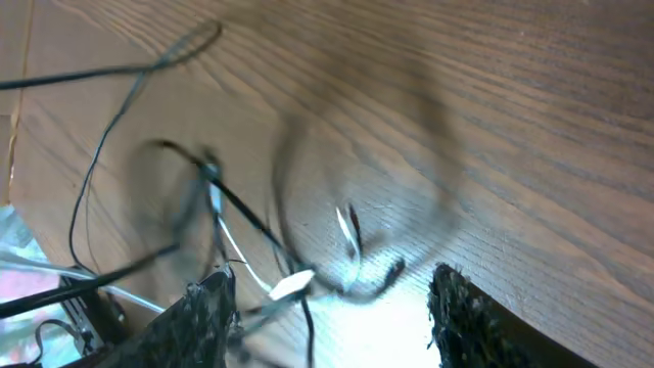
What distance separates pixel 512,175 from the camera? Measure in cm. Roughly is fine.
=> 21 centimeters.
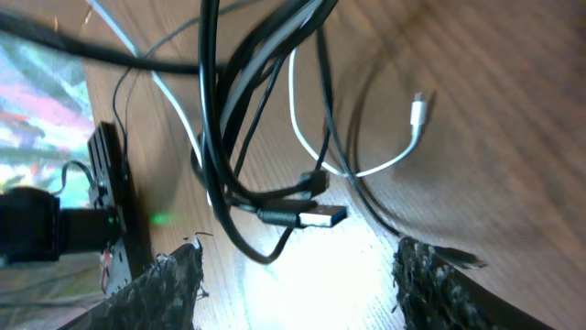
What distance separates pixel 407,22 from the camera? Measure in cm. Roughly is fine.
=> 24 centimeters.
